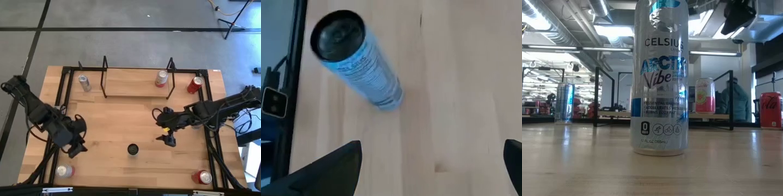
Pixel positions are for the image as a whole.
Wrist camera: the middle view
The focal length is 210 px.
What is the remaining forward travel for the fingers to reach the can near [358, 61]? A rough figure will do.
about 9 centimeters

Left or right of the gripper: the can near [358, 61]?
left

